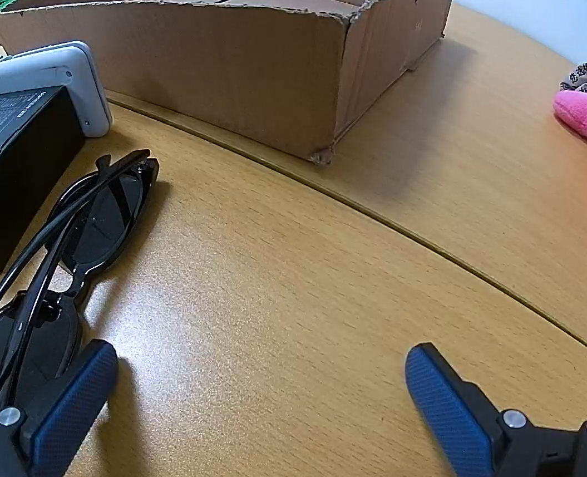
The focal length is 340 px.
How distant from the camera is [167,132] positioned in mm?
180

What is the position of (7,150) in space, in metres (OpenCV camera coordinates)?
(-0.130, -0.042, 0.113)

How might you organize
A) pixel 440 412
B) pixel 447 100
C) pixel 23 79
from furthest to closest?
pixel 447 100 → pixel 23 79 → pixel 440 412

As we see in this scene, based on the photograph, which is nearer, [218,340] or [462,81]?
[218,340]

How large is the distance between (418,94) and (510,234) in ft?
0.432

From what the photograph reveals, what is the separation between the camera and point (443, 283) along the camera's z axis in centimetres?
13.3

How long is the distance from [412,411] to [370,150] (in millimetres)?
133

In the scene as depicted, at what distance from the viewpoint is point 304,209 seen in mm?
151

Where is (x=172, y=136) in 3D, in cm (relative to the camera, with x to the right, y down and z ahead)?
(-6.7, -5.7, 17.7)

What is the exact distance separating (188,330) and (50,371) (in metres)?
0.054

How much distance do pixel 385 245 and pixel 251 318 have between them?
0.210 ft

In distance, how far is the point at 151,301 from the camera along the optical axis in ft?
0.387

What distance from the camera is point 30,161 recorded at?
13.1cm

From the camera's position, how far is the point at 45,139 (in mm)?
138

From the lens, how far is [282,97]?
14.2 cm

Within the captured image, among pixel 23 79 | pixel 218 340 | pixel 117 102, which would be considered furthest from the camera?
pixel 117 102

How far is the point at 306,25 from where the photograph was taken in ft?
0.348

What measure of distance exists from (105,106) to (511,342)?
235mm

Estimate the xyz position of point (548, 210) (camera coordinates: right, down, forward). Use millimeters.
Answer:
(160, -18, 170)

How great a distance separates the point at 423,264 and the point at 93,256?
0.137 metres

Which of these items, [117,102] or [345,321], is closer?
[345,321]

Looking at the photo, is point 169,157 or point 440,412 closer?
point 440,412

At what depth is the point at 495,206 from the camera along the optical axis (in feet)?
0.540
